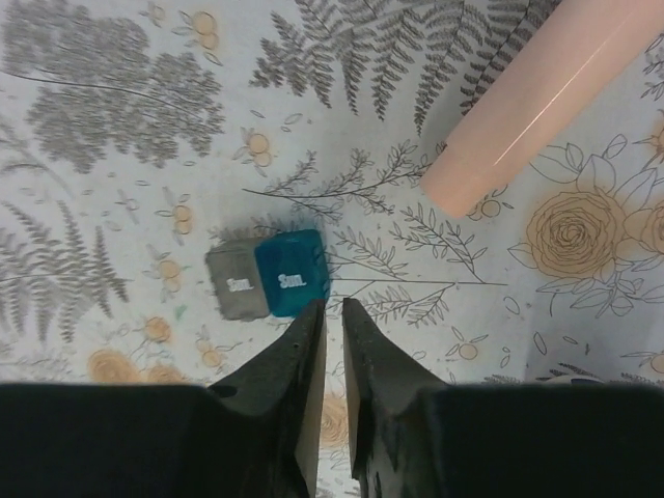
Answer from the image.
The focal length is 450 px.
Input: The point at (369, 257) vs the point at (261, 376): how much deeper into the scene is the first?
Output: About 14.5 centimeters
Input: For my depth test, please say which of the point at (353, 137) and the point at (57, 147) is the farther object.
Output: The point at (57, 147)
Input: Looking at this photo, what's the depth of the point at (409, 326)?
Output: About 23.4 centimeters
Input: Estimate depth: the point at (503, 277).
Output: About 21.3 centimeters
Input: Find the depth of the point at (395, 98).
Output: About 20.0 centimeters
